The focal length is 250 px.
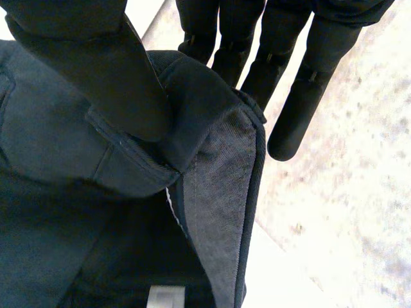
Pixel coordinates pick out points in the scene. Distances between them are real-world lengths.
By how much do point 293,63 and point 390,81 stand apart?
0.690ft

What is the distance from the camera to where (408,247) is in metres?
0.520

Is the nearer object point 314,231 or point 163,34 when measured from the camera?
point 314,231

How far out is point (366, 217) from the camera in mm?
558

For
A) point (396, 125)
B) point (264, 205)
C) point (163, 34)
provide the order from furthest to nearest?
point (163, 34), point (264, 205), point (396, 125)

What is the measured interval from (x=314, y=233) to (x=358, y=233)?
0.297ft

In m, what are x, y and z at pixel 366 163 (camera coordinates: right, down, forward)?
(0.365, 0.025, 0.559)

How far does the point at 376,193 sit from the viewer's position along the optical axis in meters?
0.549

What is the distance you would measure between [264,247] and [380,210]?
0.265 metres

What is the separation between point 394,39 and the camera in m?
0.535

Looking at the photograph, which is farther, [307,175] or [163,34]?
[163,34]

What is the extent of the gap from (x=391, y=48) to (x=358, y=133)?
0.192 metres

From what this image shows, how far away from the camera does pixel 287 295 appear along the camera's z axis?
0.493 m

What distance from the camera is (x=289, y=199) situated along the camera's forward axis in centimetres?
64.0

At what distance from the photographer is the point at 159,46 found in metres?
0.868

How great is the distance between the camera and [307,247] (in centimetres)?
61.5

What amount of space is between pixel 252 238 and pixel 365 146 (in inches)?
12.95

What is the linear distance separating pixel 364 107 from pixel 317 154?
0.145 m

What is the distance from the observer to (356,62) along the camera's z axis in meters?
0.567

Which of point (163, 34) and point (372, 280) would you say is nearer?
point (372, 280)

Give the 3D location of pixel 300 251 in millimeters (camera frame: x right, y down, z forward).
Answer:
(241, 246, 622)

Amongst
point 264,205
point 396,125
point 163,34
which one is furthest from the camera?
point 163,34

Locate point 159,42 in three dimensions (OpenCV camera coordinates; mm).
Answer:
(-153, -377, 870)
